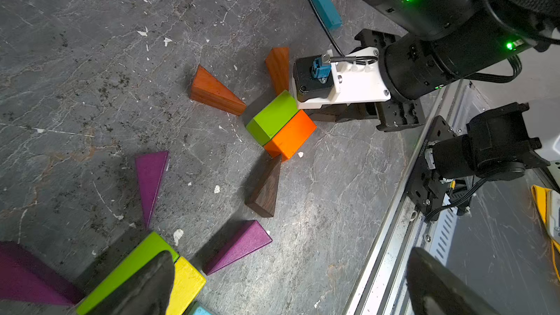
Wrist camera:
- need to line the fingers up with the purple triangular wedge seen at (x=250, y=239), which way, left or right?
- left
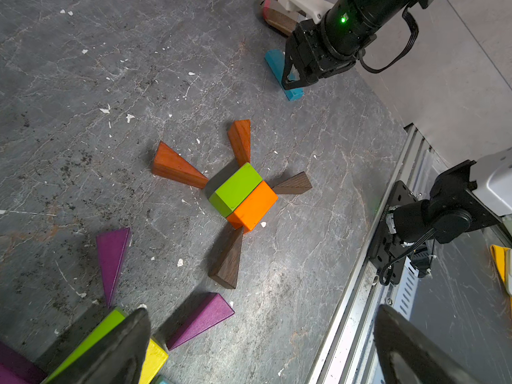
- need to line the fingers up with the green brick seen at (x=230, y=195), which way, left or right?
- left
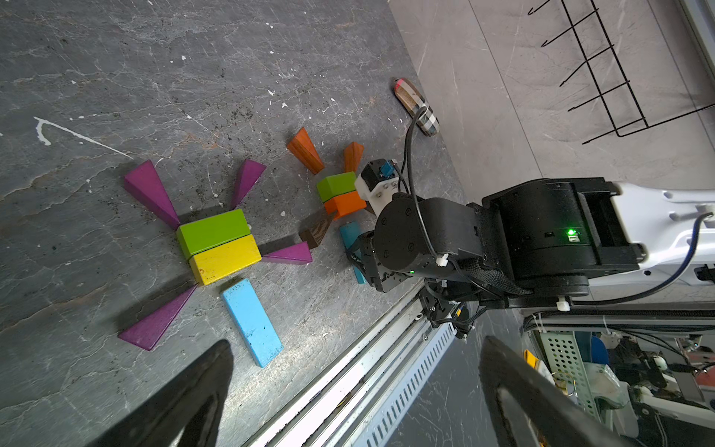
- need to line the fingers up with the yellow brick seen at (x=232, y=256), which way, left or right?
- left
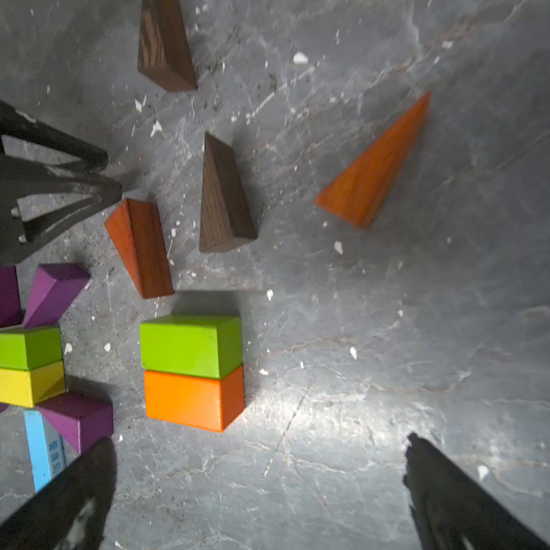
- need to line the fingers up with the green brick seen at (x=189, y=344), which way, left or right?
- left
